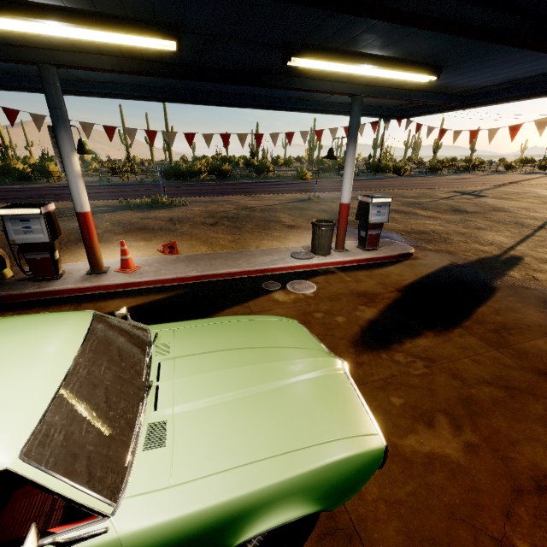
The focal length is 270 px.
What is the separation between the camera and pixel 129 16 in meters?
3.46

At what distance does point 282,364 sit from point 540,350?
462 cm

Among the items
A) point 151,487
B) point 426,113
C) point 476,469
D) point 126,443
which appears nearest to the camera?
point 151,487

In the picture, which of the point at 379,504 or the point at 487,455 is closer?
the point at 379,504

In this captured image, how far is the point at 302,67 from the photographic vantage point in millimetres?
5309

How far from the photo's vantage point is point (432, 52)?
441cm

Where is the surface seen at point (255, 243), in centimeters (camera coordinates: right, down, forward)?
(-61, -101, 908)

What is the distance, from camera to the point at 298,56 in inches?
172

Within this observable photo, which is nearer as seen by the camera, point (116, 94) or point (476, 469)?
point (476, 469)

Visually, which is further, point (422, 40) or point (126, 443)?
point (422, 40)

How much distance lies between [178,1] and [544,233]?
14.0 metres

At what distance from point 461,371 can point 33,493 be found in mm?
4719

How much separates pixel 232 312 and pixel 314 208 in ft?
33.2

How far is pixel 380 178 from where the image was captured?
101ft

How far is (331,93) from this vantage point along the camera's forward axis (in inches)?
254

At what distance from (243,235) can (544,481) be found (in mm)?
8788

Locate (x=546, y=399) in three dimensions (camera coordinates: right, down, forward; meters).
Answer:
(3.40, 1.57, 3.41)

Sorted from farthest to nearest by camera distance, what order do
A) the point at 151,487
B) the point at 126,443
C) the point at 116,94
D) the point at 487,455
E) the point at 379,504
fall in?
the point at 116,94
the point at 487,455
the point at 379,504
the point at 126,443
the point at 151,487

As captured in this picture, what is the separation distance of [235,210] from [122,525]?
1255cm

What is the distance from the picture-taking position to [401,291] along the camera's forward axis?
6090mm

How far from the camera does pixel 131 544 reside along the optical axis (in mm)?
1362

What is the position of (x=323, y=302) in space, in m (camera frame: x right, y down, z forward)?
(1.02, 0.60, 5.55)

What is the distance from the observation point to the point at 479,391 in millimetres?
3514
